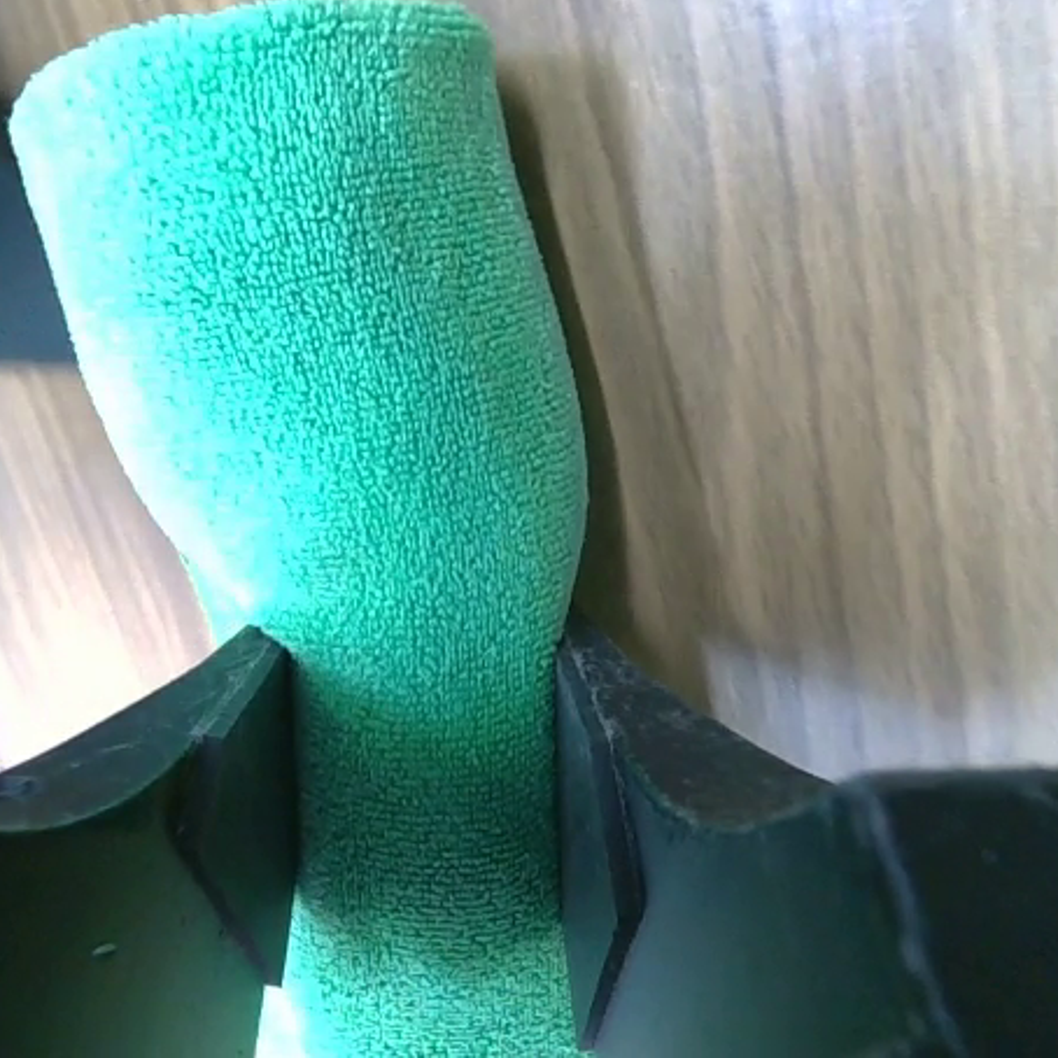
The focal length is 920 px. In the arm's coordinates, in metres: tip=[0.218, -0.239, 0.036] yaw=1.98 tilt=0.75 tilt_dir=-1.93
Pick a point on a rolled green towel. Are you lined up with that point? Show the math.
Rolled green towel: at (320, 360)
Spot straight below the gripper: (505, 558)
Offset right in the image ≈ 0.002 m
Offset up in the image ≈ 0.046 m
Image right, in the arm's axes = (cos(yaw), sin(yaw)) = (cos(1.98), sin(1.98)) = (-0.398, 0.917)
Image up, in the arm's axes = (-sin(yaw), cos(yaw)) = (-0.917, -0.398)
Move = offset right · image right + offset up · image up = 0.002 · (-0.398, 0.917) + 0.046 · (-0.917, -0.398) = (-0.043, -0.016) m
Target = tip + move = (0.218, -0.239) + (-0.043, -0.016) = (0.175, -0.255) m
Distance to move = √((-0.043)² + (-0.016)²) = 0.046 m
Lined up (within 0.02 m)? 0.046 ≥ 0.02, so no
